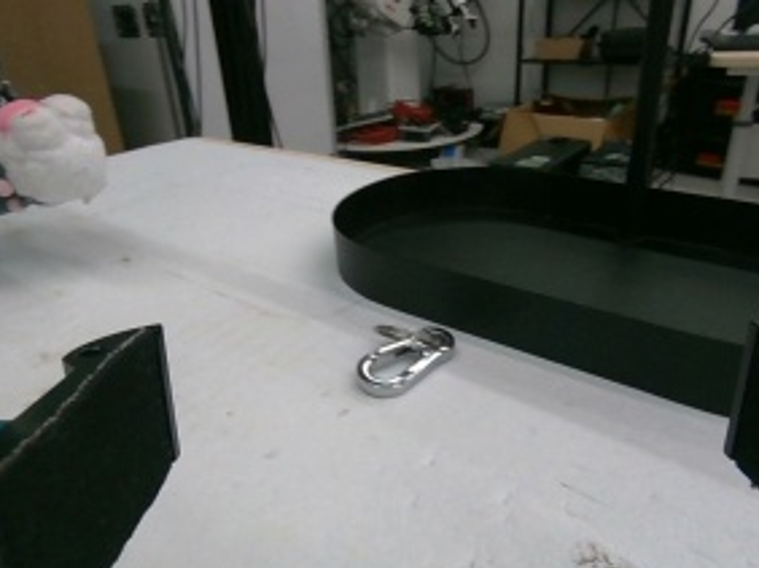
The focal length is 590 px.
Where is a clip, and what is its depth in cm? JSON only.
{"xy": [386, 383], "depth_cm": 22.8}
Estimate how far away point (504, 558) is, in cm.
16.2
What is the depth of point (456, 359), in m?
0.25
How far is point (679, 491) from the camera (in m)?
0.18
